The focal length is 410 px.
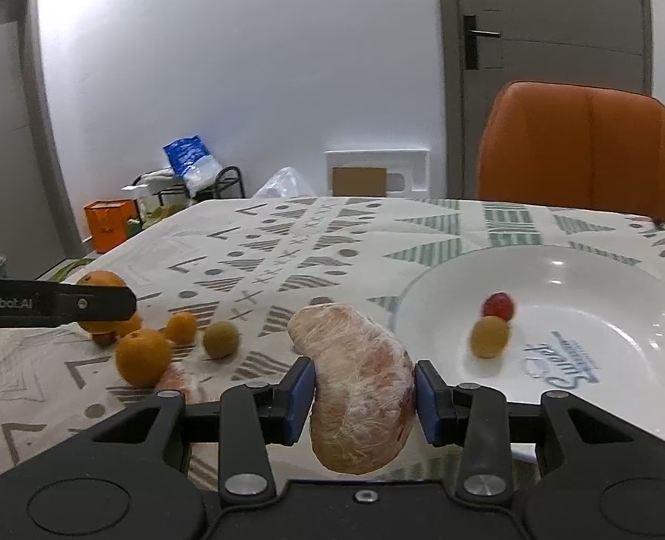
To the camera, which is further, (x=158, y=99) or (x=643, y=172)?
(x=158, y=99)

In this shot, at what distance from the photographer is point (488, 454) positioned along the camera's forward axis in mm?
64

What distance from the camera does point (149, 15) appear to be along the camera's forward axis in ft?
5.676

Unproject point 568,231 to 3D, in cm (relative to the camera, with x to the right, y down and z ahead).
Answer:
(25.4, -4.3, 38.8)

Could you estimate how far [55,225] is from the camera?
2.379 m

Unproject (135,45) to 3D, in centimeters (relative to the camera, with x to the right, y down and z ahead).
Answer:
(-112.7, -124.4, 183.7)

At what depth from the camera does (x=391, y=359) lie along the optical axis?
0.129 metres

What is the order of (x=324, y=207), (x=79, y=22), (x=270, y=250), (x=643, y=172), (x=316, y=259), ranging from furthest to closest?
(x=79, y=22) → (x=643, y=172) → (x=324, y=207) → (x=270, y=250) → (x=316, y=259)

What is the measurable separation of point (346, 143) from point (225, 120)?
640 mm

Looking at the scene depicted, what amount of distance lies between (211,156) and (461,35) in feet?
4.285

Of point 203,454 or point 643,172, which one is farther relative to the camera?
point 643,172

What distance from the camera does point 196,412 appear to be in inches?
3.48

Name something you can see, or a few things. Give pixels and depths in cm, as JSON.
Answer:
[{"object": "peeled pomelo segment", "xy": [358, 384], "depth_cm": 12.2}]

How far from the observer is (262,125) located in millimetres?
1829

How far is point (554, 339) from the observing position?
0.798 ft

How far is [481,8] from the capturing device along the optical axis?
127.4 cm

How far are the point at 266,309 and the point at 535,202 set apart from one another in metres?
0.531

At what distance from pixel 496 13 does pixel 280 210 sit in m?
1.359
